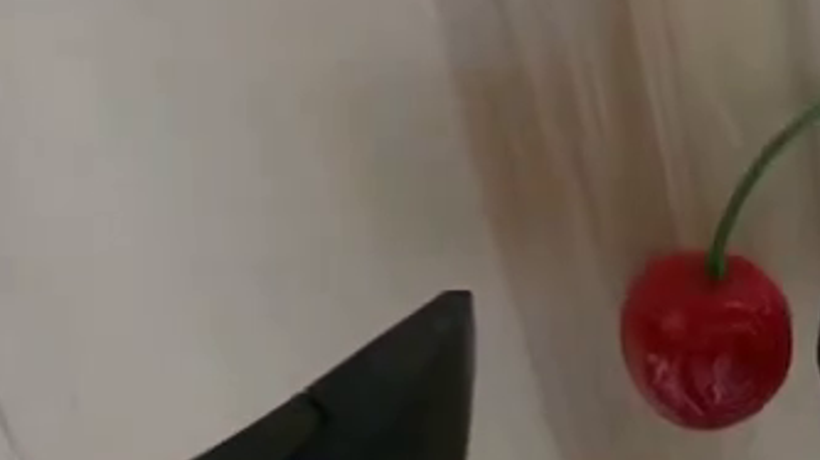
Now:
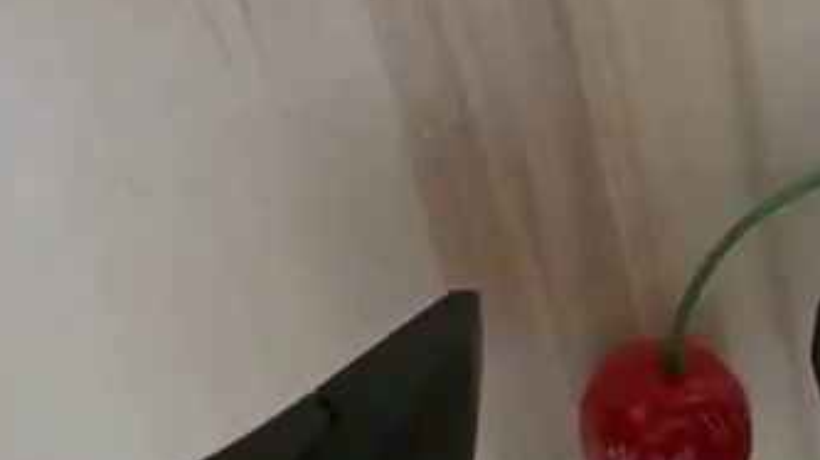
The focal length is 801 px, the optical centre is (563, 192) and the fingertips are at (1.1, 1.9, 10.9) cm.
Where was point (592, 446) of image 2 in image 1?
[632, 352]
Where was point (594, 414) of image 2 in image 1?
[634, 321]
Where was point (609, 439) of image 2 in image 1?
[649, 345]
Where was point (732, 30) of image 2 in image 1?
out of view
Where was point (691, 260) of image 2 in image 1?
[731, 171]
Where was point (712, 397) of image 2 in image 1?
[754, 303]
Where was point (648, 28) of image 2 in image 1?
out of view
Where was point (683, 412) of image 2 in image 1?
[723, 318]
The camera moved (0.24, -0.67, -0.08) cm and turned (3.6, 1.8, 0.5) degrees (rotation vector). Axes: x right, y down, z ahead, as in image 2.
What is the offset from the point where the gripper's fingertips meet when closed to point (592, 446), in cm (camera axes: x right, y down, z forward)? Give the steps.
Match in image 1: (632, 352)
Lens distortion: small
With the camera's turn undone = (632, 352) rotated by (-3.6, -1.8, -0.5) degrees = (609, 404)
Disparity in y = 404 - 446 = -42 px
Pixels from centre = 404 - 192 = 212 px
Depth = (focal length * move down - pixels from centre * move ahead) / disparity = (801 * (-0.67) - 212 * (-0.08)) / (-42) = (-536.67 - (-16.96)) / (-42) = -519.71 / (-42) = 12.4 cm
Right of the camera = (x - centre x) * depth / focal length = (592 - 563) * 12.4 / 801 = 0.4 cm
Down from the camera = (y - centre y) * depth / focal length = (446 - 192) * 12.4 / 801 = 3.9 cm
From the fingertips = (right, down, depth) - fingertips = (0.4, 3.9, 12.4) - (1.1, 1.9, 10.9) = (-0.7, 2.0, 1.5) cm
If I closed now, would that point be between the fingertips? no
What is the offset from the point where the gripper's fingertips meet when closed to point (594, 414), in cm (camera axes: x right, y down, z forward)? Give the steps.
Match in image 1: (634, 321)
Lens distortion: small
With the camera's turn undone = (634, 321) rotated by (-3.6, -1.8, -0.5) degrees = (611, 372)
Disparity in y = 372 - 414 = -42 px
Pixels from centre = 372 - 192 = 180 px
Depth = (focal length * move down - pixels from centre * move ahead) / disparity = (801 * (-0.67) - 180 * (-0.08)) / (-42) = (-536.67 - (-14.4)) / (-42) = -522.27 / (-42) = 12.4 cm
Right of the camera = (x - centre x) * depth / focal length = (594 - 563) * 12.4 / 801 = 0.5 cm
Down from the camera = (y - centre y) * depth / focal length = (414 - 192) * 12.4 / 801 = 3.4 cm
From the fingertips = (right, down, depth) - fingertips = (0.5, 3.4, 12.4) - (1.1, 1.9, 10.9) = (-0.6, 1.5, 1.5) cm
If I closed now, would that point be between the fingertips? no
